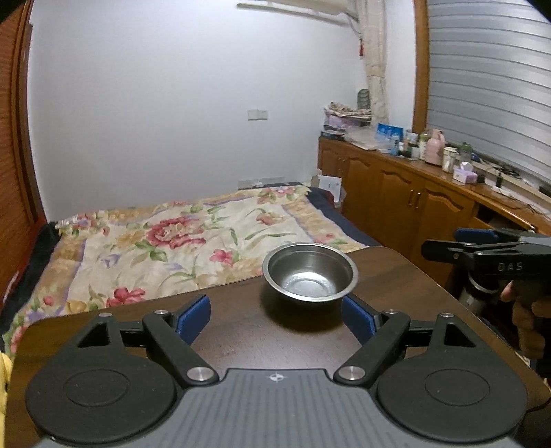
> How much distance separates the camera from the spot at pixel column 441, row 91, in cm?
Roughly 134.4 centimetres.
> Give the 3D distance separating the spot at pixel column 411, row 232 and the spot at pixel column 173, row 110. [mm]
Around 1840 millimetres, point to point.
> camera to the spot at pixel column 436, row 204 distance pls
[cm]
The camera is 120.5 centimetres from the spot at pixel column 436, row 204.
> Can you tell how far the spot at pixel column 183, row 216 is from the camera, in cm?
It's about 117.4 centimetres away.
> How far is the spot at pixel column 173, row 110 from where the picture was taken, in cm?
Estimated at 162.3 centimetres.
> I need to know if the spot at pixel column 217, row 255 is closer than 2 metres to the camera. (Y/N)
Y
